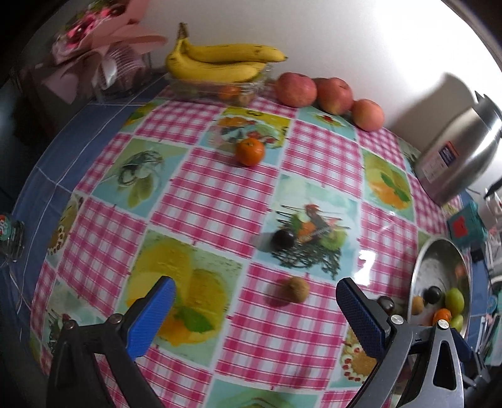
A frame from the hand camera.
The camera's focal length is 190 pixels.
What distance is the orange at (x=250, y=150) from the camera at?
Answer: Approx. 22.0 cm
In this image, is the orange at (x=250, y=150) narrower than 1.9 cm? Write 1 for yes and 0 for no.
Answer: 0
